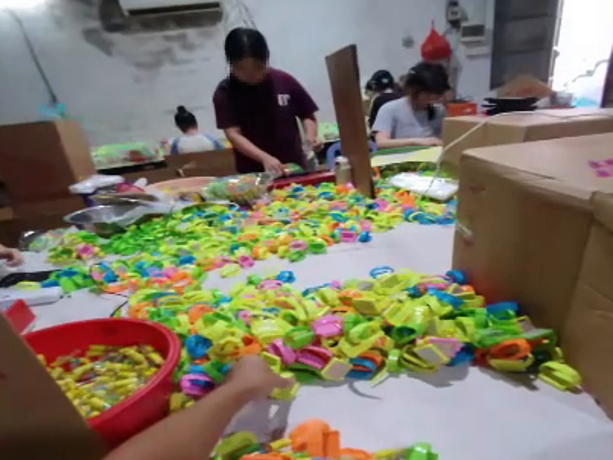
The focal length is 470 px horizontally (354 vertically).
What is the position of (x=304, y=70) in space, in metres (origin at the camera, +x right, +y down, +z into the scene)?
(-0.001, -2.015, 5.155)

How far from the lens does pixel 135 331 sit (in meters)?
0.785

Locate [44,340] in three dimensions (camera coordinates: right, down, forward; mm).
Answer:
(-450, 253, 801)

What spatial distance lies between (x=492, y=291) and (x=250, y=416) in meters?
0.511

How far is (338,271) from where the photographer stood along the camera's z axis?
114.5 centimetres

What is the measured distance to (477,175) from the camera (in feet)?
2.698

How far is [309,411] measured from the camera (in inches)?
24.93

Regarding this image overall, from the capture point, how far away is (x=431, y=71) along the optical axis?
2.540 m

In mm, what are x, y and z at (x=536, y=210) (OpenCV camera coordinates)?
(332, -35, 689)

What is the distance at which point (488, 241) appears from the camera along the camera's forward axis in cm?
82.2

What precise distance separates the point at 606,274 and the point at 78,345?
816 mm

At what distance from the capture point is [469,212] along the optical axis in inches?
34.11

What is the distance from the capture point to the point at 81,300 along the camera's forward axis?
3.887ft

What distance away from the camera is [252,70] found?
6.997 feet
